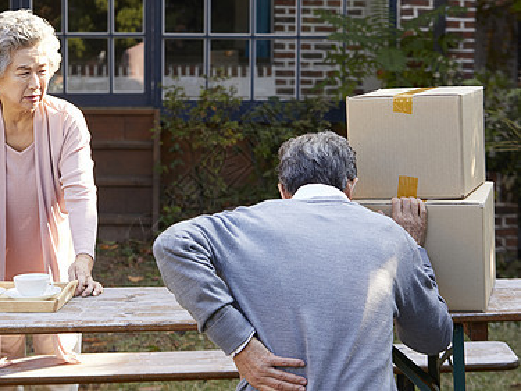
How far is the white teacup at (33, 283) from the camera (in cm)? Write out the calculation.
Opposite edges: (13, 283), (50, 283)
Real size ≈ 11.2 cm
Size in the image = 50 − 13 = 37 px
Focal length ≈ 970 px
Distance = focal length × real size / size in the image = 970 × 11.2 / 37 = 293.6 cm
